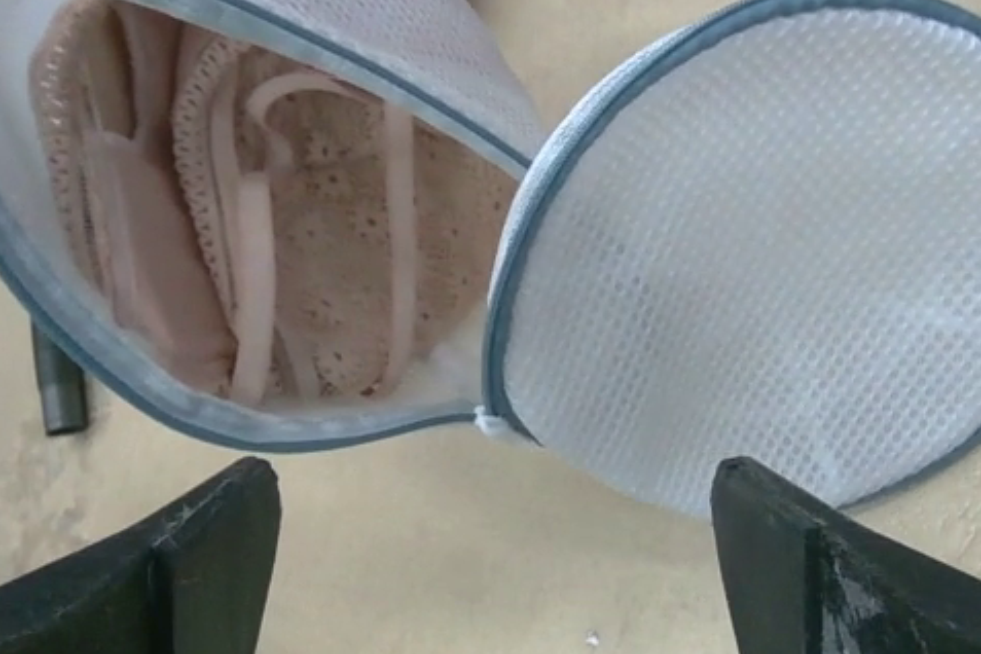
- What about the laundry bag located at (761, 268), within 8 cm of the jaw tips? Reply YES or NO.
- NO
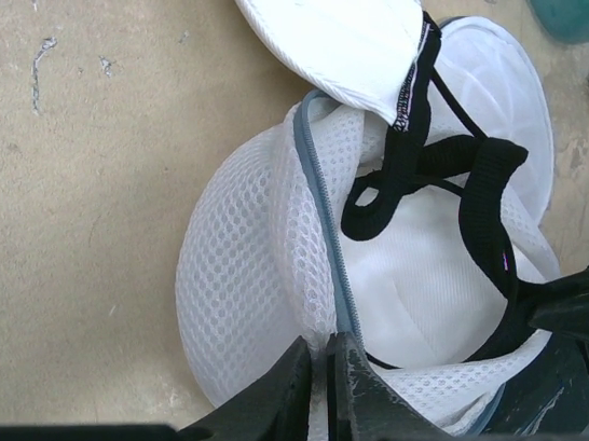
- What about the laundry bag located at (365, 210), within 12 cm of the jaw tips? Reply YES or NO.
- YES
